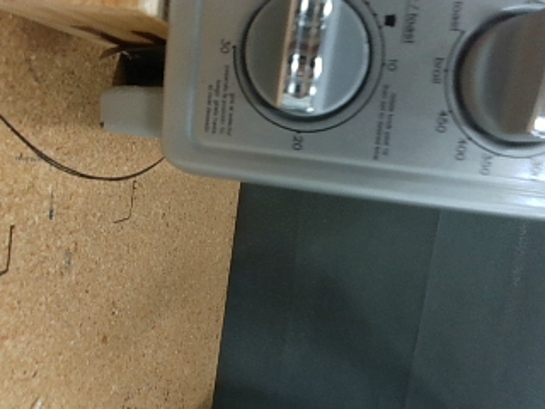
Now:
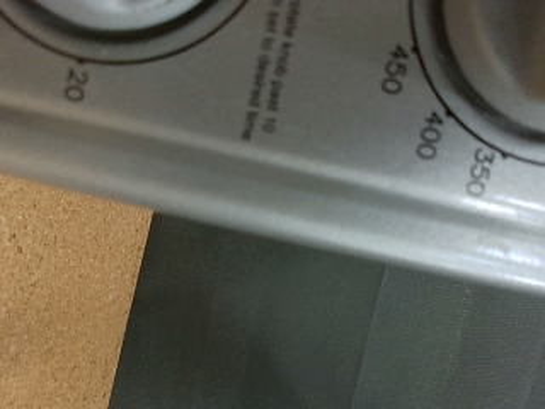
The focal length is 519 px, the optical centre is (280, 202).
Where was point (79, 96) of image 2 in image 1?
[299, 147]
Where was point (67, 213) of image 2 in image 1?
[190, 195]
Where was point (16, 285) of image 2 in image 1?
[166, 250]
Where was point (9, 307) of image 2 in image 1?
[163, 267]
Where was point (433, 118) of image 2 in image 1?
[461, 141]
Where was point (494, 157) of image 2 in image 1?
[492, 156]
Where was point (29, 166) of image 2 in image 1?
[278, 180]
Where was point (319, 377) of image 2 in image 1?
[390, 310]
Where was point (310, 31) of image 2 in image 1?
[401, 107]
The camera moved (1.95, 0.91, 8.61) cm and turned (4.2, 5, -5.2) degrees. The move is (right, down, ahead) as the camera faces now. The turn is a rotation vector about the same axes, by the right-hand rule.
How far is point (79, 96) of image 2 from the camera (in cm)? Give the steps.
In image 1: (299, 147)
Lens distortion: small
With the camera's turn undone = (299, 147) rotated by (-4.2, -5, 5.2) degrees = (257, 185)
Parallax in x = 257 - 79 = 178 px
Pixels from centre = 257 - 280 = -23 px
Depth = (focal length * move right - pixels from centre * move ahead) / parallax = (519 * 1.95 - (-23) * 8.61) / 178 = (1012.05 - (-198.03)) / 178 = 1210.08 / 178 = 6.8 cm
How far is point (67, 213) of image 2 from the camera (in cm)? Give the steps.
In image 1: (190, 195)
Lens distortion: small
With the camera's turn undone = (190, 195) rotated by (-4.2, -5, 5.2) degrees = (142, 223)
Parallax in x = 142 - 67 = 75 px
Pixels from centre = 142 - 280 = -138 px
Depth = (focal length * move right - pixels from centre * move ahead) / parallax = (519 * 1.95 - (-138) * 8.61) / 75 = (1012.05 - (-1188.18)) / 75 = 2200.23 / 75 = 29.3 cm
